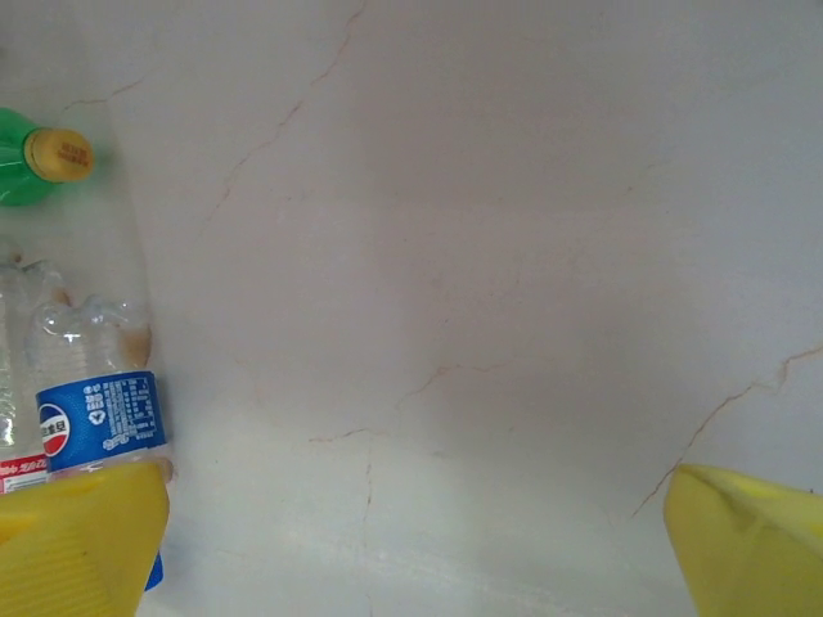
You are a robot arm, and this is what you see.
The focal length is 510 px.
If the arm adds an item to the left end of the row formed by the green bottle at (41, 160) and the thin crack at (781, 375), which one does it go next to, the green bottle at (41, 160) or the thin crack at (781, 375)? the green bottle
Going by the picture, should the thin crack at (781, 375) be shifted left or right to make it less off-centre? left
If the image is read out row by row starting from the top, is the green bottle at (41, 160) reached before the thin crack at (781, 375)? yes
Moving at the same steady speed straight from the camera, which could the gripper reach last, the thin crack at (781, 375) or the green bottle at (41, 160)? the green bottle
